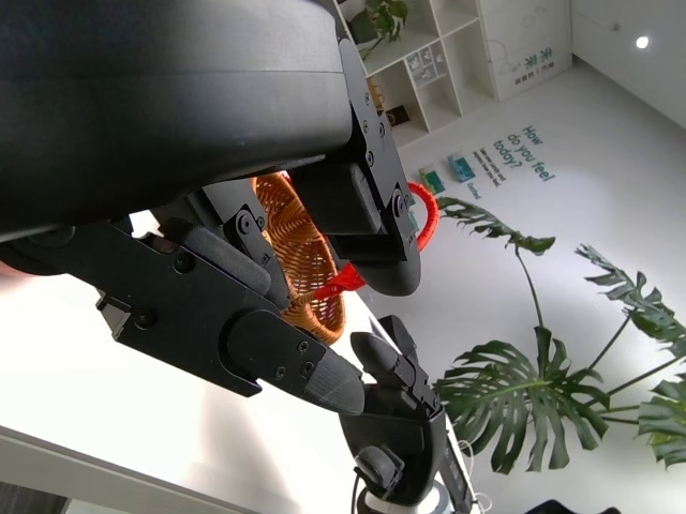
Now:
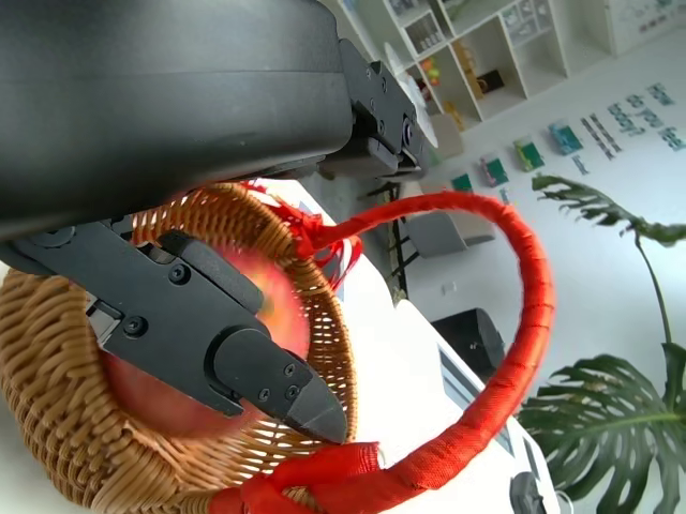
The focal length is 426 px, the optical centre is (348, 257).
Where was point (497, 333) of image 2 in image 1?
[410, 337]
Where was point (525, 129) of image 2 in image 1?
[428, 158]
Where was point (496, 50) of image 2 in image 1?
[402, 89]
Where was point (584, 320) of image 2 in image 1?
[481, 322]
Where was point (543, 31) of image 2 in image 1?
[441, 76]
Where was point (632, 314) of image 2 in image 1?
[518, 314]
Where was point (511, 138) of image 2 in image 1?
[417, 166]
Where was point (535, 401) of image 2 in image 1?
[443, 381]
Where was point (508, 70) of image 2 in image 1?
[413, 106]
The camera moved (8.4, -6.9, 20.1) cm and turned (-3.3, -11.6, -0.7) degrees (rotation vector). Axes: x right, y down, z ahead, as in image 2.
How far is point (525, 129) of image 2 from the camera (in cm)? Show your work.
Match in image 1: (428, 158)
Lens distortion: small
Without the rotation = (428, 158) rotated by (3.3, 11.6, 0.7) degrees = (526, 126)
Parallax in y = 126 − 129 = -3 px, too small to triangulate
Depth ≈ 346.7 cm
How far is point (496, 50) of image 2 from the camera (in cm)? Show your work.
Match in image 1: (402, 89)
Lens distortion: small
Without the rotation = (402, 89) rotated by (3.3, 11.6, 0.7) degrees = (498, 52)
Parallax in x = 498 − 496 = 2 px, too small to triangulate
Depth ≈ 361.7 cm
